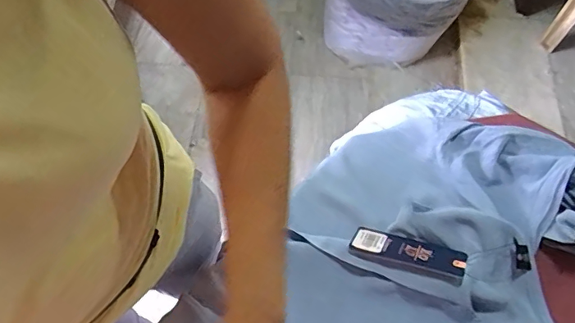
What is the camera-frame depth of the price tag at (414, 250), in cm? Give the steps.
Edges: (350, 242), (466, 267)
True size across the line of sight ~ 12.9 cm
Size in the image = sqrt((466 - 350)**2 + (267 - 242)**2) = 119 px
Focal length ~ 480 px
Distance = focal length * true size / size in the image = 480 * 12.9 / 119 = 52.0 cm
